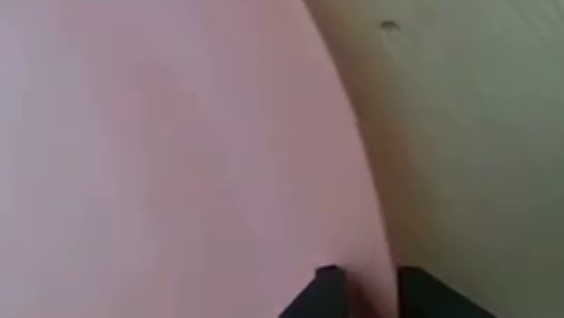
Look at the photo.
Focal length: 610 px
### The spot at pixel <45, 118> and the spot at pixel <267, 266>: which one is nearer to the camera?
spot at pixel <267, 266>

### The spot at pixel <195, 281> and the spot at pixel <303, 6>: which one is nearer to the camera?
spot at pixel <303, 6>

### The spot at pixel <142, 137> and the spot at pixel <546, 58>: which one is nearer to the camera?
spot at pixel <546, 58>

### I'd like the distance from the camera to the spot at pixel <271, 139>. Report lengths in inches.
4.9

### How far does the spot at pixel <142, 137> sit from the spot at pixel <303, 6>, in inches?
2.1

